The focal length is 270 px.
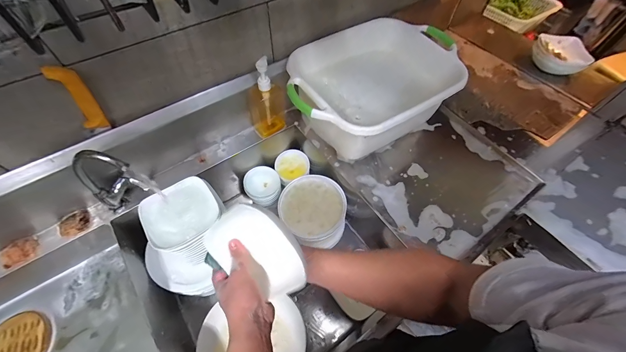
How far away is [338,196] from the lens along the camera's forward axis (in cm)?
73.4

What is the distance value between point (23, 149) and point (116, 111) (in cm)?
17.5

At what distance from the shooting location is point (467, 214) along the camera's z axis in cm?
66.7

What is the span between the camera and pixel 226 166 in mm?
929

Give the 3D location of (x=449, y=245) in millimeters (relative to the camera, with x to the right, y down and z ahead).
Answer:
(320, 163, 624)

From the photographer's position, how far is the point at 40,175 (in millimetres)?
535

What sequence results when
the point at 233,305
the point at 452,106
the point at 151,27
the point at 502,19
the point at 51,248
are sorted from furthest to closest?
the point at 502,19, the point at 452,106, the point at 51,248, the point at 151,27, the point at 233,305

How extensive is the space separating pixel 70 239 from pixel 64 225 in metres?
0.049

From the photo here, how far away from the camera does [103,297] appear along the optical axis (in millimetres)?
643

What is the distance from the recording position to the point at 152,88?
57.7cm

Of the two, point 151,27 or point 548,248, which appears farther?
point 548,248

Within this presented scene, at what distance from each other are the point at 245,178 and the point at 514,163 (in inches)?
30.56

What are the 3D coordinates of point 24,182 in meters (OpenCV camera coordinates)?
(-0.571, 0.012, 0.525)

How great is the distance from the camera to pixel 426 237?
24.97 inches

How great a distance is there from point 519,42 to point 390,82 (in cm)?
61.9

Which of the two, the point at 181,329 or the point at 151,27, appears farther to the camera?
the point at 181,329

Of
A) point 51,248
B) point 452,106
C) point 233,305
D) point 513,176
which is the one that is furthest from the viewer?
point 452,106

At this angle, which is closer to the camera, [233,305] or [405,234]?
[233,305]

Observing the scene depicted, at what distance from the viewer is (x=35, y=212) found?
0.608m

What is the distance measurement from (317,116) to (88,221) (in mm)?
596

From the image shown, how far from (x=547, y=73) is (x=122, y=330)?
1427 mm

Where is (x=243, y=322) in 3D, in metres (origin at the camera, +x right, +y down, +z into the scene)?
(-0.094, 0.198, 0.360)

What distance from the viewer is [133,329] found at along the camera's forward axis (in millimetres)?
602
